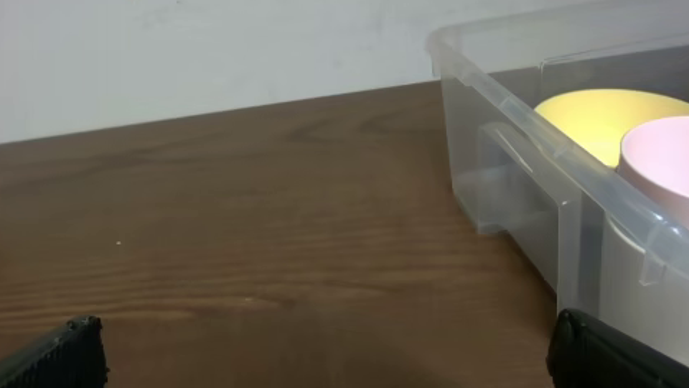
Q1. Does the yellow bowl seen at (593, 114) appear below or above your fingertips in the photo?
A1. Above.

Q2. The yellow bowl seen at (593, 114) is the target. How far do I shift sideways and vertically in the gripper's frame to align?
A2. Right by 21.1 centimeters and down by 4.3 centimeters.

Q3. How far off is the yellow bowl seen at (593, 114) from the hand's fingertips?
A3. 34.2 centimeters.

